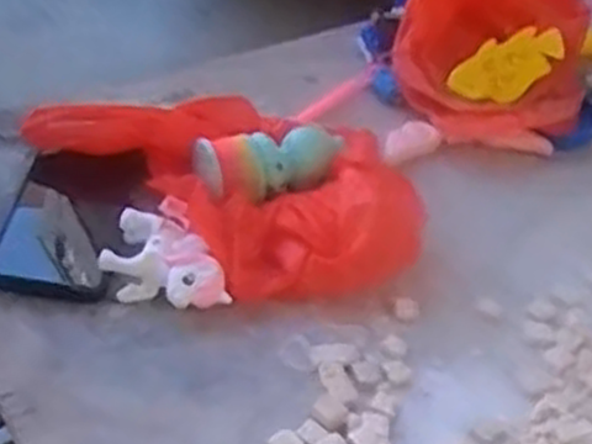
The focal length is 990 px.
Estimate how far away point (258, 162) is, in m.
0.703
